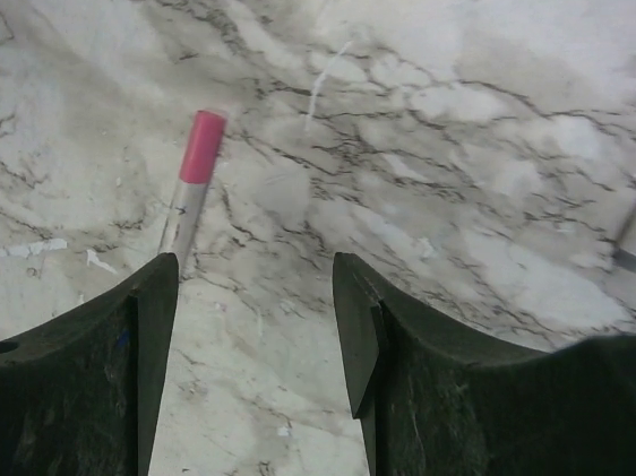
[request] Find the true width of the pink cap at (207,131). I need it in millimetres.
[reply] 13 millimetres
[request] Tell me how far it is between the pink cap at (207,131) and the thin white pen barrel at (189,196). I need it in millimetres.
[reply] 31 millimetres
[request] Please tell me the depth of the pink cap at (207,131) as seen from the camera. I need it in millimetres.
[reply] 188 millimetres
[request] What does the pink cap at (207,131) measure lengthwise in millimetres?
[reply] 31 millimetres
